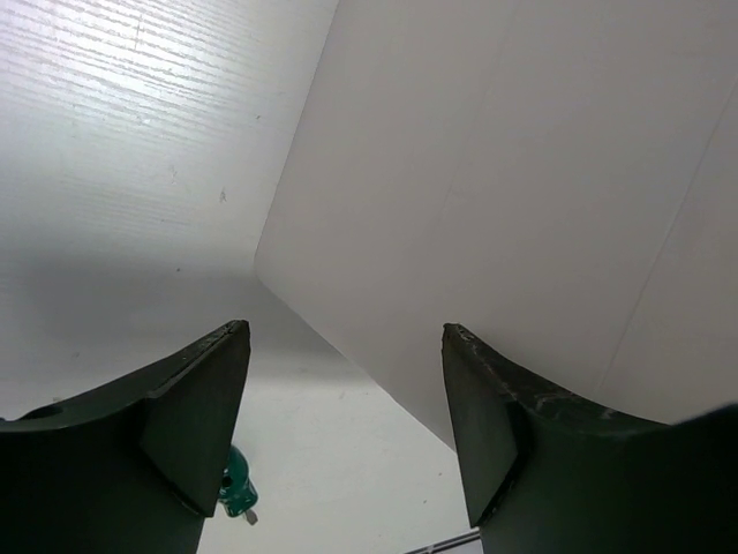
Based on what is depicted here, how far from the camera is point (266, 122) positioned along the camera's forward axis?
0.277 metres

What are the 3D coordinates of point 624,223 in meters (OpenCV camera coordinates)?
(0.069, -0.015, 0.117)

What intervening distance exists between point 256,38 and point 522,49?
169 millimetres

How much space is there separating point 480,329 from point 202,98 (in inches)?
8.07

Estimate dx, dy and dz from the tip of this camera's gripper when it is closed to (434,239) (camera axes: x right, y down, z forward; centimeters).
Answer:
(3.3, -3.2, 2.1)

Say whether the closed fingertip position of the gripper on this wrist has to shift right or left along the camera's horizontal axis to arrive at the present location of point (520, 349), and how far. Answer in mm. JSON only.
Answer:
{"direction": "right", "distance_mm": 53}

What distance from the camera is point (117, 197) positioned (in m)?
0.247

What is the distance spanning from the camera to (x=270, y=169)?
0.287 meters

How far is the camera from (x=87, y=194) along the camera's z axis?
0.239 m

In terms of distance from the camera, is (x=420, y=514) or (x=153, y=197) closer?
(x=153, y=197)

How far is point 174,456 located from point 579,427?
0.077m

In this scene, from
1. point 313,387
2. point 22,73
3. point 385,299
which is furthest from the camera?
point 313,387

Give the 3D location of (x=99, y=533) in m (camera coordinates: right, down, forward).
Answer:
(-0.041, 0.040, 0.071)

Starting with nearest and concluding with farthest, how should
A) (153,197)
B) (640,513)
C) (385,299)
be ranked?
1. (640,513)
2. (385,299)
3. (153,197)

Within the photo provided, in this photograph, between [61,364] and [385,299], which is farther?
[61,364]

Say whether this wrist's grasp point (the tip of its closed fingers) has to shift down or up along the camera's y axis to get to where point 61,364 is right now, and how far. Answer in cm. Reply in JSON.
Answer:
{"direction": "down", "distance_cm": 3.1}

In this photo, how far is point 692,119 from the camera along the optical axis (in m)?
0.110

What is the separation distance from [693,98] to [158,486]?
0.490 ft

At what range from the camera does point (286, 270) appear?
0.864 ft

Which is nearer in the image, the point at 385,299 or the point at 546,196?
the point at 546,196

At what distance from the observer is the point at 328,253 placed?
229 mm

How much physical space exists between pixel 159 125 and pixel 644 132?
23.1 centimetres

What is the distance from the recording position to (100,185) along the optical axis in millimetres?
241

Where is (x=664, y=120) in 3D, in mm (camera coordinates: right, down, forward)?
(78, -41, 114)

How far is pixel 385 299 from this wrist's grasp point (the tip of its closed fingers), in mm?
44

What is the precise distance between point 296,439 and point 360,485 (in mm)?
101

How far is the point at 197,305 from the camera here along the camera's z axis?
0.290m
